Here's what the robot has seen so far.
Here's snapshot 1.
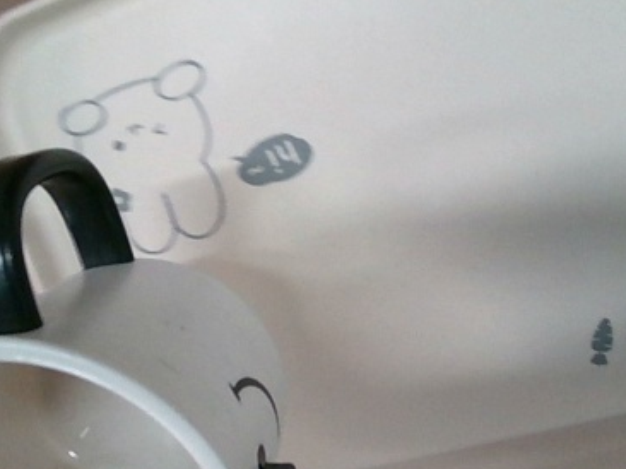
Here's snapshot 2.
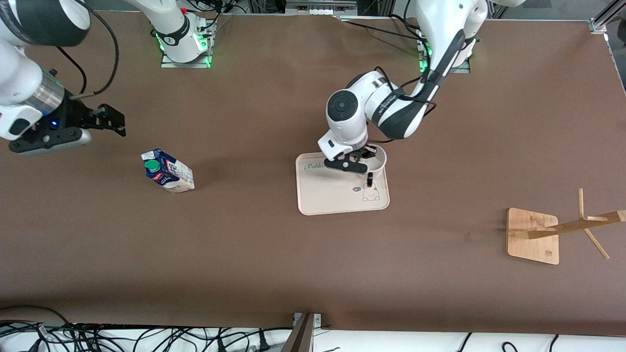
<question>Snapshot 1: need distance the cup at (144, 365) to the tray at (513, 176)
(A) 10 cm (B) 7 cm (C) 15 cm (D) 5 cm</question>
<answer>C</answer>
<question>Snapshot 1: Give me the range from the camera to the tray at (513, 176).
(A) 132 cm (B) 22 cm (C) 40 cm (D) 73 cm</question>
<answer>B</answer>
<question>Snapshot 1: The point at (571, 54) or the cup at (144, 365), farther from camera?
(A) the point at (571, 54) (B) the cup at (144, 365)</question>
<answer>A</answer>
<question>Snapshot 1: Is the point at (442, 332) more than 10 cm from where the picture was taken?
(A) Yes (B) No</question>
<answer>A</answer>
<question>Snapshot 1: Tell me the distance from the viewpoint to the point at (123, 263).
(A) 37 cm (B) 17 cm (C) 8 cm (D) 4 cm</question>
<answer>B</answer>
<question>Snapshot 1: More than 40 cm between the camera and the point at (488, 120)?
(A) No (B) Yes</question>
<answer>A</answer>
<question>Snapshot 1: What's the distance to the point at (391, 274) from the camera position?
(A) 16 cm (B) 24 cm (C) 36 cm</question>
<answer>B</answer>
